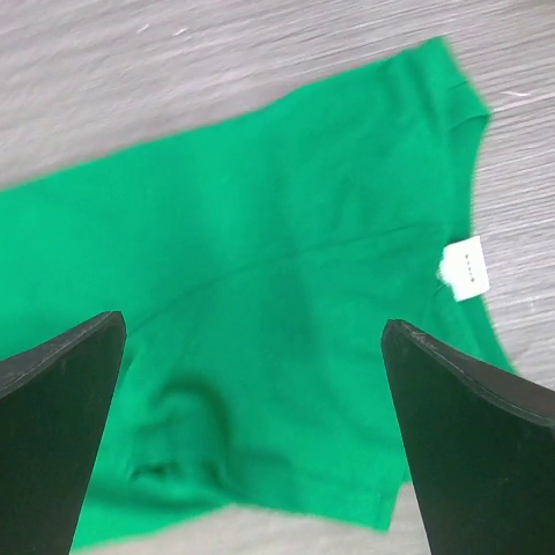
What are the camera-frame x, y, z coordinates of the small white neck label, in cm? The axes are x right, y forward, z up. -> (10.6, 23.7, 0.6)
